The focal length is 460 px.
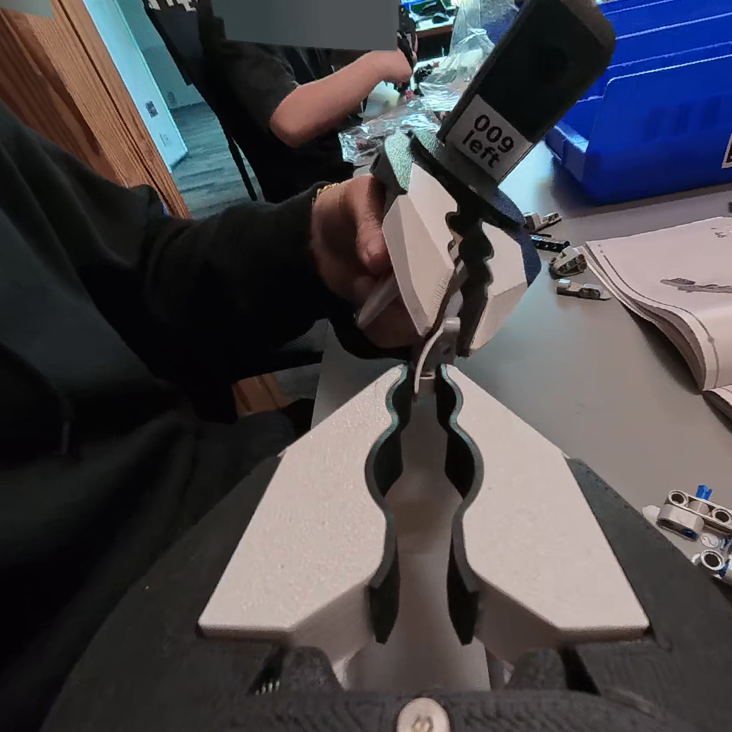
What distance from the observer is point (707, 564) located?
5.65 inches

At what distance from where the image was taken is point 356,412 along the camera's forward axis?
0.109 m

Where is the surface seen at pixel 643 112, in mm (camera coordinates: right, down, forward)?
(232, -206, 373)

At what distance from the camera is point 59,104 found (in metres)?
0.678

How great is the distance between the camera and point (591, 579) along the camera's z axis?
0.206ft

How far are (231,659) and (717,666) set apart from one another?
63 millimetres

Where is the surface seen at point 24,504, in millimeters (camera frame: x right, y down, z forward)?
(-136, 58, 200)

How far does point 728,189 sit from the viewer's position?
0.396 m

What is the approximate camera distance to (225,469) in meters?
0.285

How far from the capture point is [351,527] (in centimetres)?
7.7

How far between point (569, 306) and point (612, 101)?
18.8cm

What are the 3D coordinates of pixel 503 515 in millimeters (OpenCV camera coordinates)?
(25, 27, 76)

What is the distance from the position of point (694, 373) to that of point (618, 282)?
0.112 m

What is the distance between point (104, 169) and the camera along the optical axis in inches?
28.34

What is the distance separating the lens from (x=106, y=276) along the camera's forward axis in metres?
0.345
